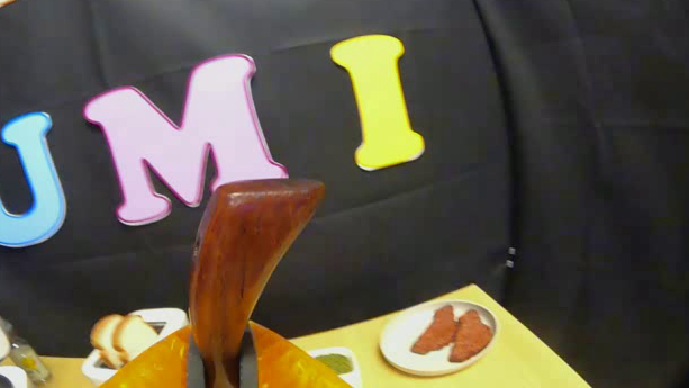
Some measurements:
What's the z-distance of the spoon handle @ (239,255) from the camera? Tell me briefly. Approximately 9.7 centimeters.
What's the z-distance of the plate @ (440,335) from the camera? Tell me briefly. Approximately 56.7 centimeters.
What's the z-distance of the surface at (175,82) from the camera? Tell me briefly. Approximately 60.0 centimeters.
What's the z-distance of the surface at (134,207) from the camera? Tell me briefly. Approximately 63.0 centimeters.
